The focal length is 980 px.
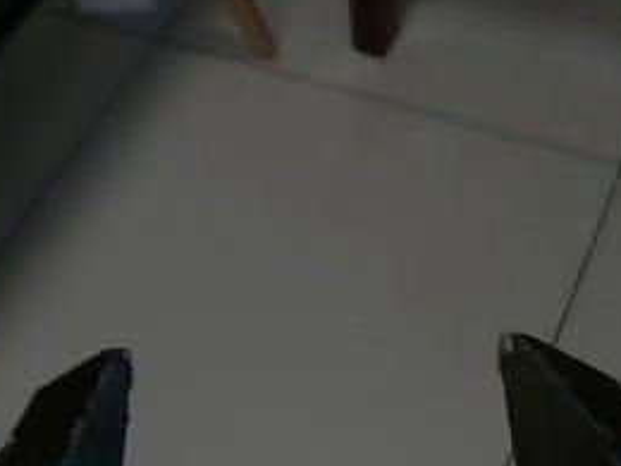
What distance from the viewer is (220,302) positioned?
93.0cm

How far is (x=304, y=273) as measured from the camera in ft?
3.081

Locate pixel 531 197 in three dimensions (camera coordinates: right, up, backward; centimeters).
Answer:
(21.3, 3.4, -96.7)

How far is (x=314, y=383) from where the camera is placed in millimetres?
876

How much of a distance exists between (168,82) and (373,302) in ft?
1.220

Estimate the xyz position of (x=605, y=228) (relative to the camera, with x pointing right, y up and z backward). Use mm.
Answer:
(276, 4, -940)

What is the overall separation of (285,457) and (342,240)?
0.739 ft

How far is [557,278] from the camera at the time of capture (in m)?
0.914

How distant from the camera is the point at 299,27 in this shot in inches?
44.51

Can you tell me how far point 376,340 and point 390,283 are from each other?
0.062m

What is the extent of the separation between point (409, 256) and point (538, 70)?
0.270m

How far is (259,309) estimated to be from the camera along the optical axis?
36.27 inches

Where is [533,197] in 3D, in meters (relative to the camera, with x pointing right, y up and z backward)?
(0.216, 0.034, -0.967)

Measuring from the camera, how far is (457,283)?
3.019ft

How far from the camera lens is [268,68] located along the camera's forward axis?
1.098m

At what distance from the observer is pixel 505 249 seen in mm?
936
